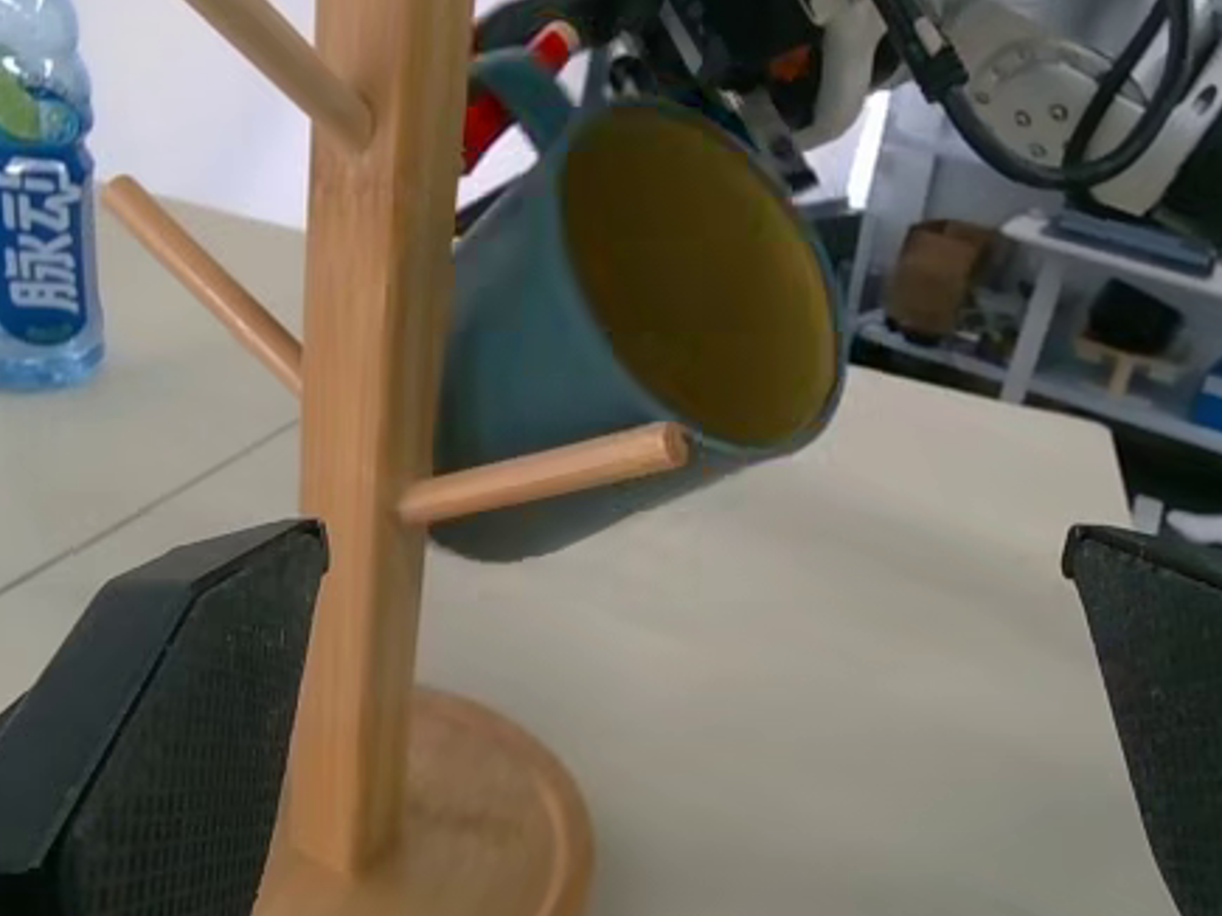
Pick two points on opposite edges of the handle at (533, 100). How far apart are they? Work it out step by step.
True span ≈ 2.1 cm
Endpoints: (492, 53), (562, 133)
Apparent span = √((562 − 492)² + (133 − 53)²) = 106 px
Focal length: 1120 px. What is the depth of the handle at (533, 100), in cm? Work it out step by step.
Distance from the camera = focal length × true span / apparent span = 1120 × 2.1 / 106 = 22.2 cm
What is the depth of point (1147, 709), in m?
0.09
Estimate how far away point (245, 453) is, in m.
0.47
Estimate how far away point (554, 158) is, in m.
0.22
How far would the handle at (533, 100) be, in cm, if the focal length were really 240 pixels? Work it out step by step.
Distance from the camera = focal length × true span / apparent span = 240 × 2.1 / 106 = 4.8 cm
